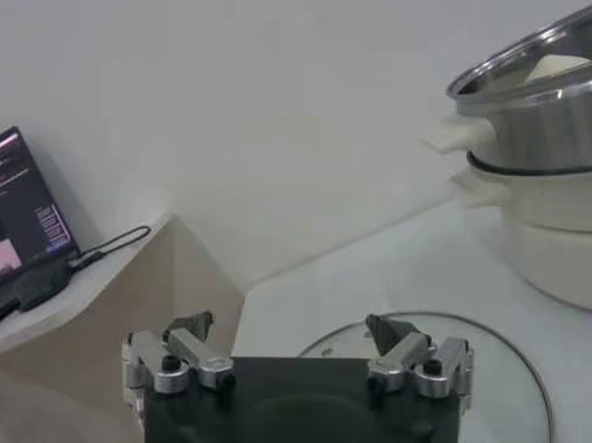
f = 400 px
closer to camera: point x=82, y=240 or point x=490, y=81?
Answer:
Point x=82, y=240 and point x=490, y=81 differ in depth, and the closer of them is point x=490, y=81.
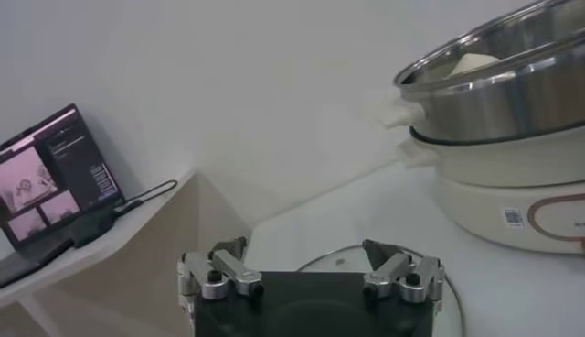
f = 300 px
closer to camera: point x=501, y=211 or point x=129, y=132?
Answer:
Point x=501, y=211 and point x=129, y=132 differ in depth, and the closer of them is point x=501, y=211.
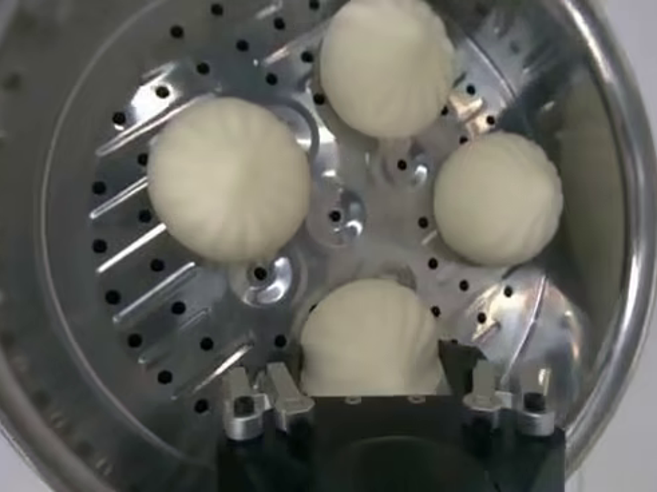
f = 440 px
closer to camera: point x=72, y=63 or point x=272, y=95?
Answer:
Point x=72, y=63 and point x=272, y=95 differ in depth, and the closer of them is point x=72, y=63.
